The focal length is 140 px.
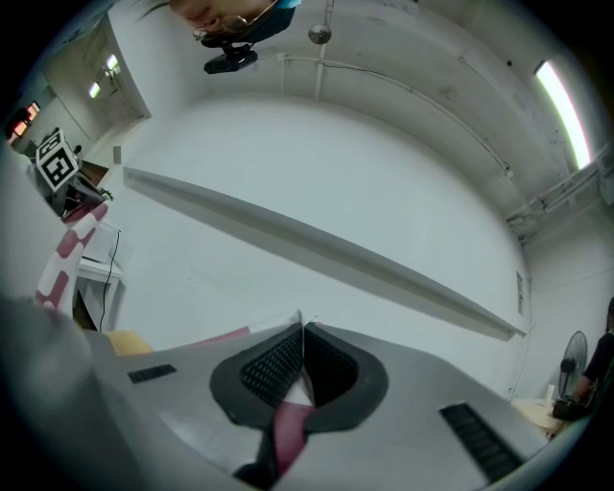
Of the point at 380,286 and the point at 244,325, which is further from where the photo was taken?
the point at 380,286

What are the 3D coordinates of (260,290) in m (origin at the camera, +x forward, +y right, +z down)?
(0.686, -0.233, 0.189)

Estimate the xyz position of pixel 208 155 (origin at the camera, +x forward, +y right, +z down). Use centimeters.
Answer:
(75.4, -66.3, -64.7)

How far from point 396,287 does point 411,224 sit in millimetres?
366

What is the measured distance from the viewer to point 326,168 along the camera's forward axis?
2.566 ft

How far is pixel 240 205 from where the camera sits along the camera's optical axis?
71.7 centimetres

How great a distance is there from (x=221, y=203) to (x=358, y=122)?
1.39 metres

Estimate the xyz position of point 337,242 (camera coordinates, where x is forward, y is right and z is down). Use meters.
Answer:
(0.681, 0.142, -0.047)

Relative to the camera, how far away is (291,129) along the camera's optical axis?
35.24 inches

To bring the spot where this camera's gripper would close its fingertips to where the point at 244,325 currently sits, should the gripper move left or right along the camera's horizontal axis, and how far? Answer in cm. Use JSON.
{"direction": "left", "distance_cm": 30.0}

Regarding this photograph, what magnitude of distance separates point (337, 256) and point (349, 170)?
536 millimetres

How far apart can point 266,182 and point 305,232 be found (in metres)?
0.34

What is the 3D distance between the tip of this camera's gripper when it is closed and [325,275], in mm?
637

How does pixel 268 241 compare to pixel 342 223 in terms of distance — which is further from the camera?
pixel 268 241

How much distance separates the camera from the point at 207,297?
64.7cm

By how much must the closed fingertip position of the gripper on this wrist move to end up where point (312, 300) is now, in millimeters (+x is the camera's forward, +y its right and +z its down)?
(583, 30, 186)

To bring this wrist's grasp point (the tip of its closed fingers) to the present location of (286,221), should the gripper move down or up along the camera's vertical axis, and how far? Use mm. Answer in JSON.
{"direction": "up", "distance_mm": 203}

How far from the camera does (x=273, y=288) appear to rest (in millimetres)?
694

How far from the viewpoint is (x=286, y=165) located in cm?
76.0

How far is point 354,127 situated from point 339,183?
31.21 inches

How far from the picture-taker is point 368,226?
0.68 meters

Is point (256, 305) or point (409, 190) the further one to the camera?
point (409, 190)

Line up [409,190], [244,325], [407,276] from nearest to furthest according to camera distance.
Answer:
[244,325] < [407,276] < [409,190]

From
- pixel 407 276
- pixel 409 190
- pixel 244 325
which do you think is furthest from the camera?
pixel 409 190

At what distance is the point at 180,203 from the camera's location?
789 mm

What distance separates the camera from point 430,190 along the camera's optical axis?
0.85m

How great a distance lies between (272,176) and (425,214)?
0.96 m
